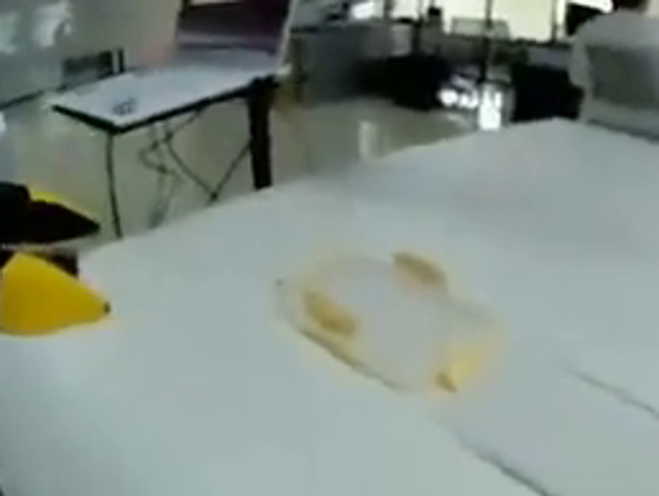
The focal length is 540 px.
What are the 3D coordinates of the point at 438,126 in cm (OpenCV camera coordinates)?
(83.3, -98.3, 422.8)

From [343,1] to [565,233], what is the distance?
220.18 inches

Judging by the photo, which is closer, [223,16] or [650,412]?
[650,412]

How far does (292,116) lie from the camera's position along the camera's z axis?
4594mm

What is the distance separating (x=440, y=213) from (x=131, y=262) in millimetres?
348

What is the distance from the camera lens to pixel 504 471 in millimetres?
270

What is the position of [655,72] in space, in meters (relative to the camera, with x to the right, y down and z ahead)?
(1.281, -0.777, 1.871)

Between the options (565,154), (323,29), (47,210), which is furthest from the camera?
(323,29)

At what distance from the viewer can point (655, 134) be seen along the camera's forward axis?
195.3 cm

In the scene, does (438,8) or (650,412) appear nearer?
(650,412)

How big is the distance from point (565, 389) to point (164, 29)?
5.993 m

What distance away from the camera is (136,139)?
3.421ft

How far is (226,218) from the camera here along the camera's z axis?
25.05 inches

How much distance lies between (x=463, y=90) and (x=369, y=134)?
1496 millimetres

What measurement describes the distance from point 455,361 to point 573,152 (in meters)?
0.661

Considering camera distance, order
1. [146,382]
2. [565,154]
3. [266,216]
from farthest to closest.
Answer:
[565,154]
[266,216]
[146,382]

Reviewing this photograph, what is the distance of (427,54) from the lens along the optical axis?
197.12 inches

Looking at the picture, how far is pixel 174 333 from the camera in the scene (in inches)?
16.71

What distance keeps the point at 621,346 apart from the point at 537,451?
0.457 feet

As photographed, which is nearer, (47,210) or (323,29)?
(47,210)

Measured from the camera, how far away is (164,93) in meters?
0.674

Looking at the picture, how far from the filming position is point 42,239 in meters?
0.262

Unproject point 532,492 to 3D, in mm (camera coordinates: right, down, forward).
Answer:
(105, 131, 254)
